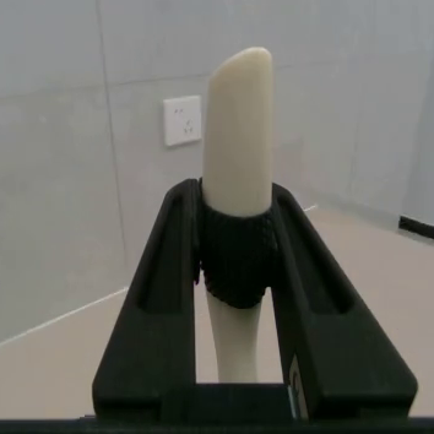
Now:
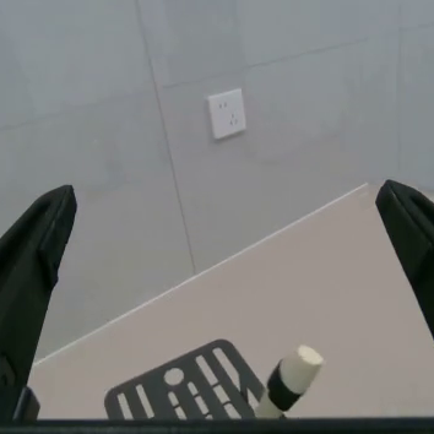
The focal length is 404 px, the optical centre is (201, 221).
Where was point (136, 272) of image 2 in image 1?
[61, 282]
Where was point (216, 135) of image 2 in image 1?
[168, 141]
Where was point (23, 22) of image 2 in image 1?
out of view
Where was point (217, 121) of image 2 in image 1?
[171, 127]
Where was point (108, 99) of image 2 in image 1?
[45, 89]
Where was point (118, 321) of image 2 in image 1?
[34, 334]
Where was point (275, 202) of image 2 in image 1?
hidden
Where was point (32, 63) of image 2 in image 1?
out of view
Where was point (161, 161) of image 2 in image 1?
[101, 164]
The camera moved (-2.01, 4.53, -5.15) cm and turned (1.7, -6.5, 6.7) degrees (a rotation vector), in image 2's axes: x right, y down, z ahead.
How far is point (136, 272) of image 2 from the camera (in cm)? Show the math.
Match in image 1: (61, 282)
Lens distortion: small
With the camera's turn undone = (61, 282) rotated by (-1.7, 6.5, -6.7) degrees = (118, 305)
Parallax in y = 305 − 272 = 33 px
Pixels from centre = 305 − 221 = 84 px
Depth = (focal length × move down − pixels from centre × move ahead) / parallax = (404 × 4.53 − 84 × (-5.15)) / 33 = (1830.12 − (-432.6)) / 33 = 2262.72 / 33 = 68.6 cm
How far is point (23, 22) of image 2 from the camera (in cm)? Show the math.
Match in image 1: out of view, so can't triangulate
Estimated depth ≈ 49.1 cm
